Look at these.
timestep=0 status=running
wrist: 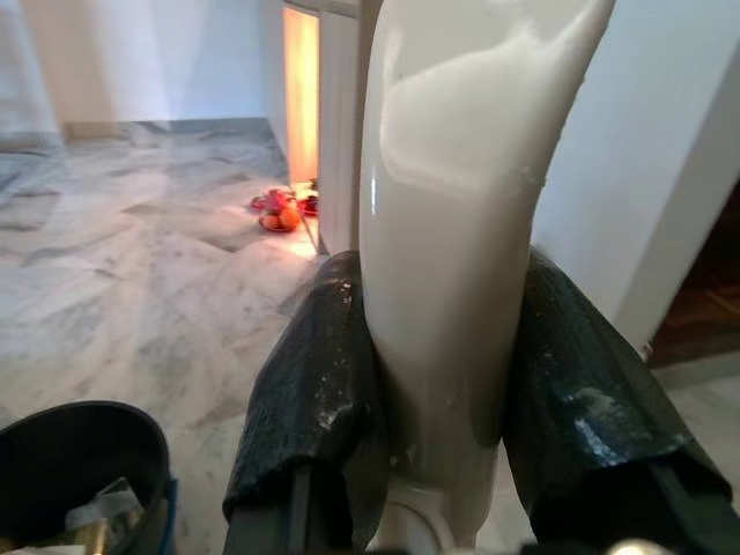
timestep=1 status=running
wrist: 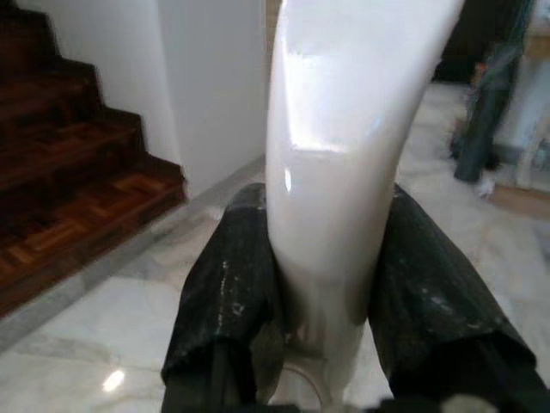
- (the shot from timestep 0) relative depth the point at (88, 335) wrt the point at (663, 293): 28.6 cm
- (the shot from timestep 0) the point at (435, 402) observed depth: 6.3 cm
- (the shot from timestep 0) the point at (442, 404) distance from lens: 6.3 cm
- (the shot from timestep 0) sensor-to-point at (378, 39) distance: 6.2 cm
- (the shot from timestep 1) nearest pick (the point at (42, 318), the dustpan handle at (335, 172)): the dustpan handle at (335, 172)
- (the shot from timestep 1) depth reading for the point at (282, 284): 6.3 cm
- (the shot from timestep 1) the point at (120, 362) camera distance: 89.9 cm
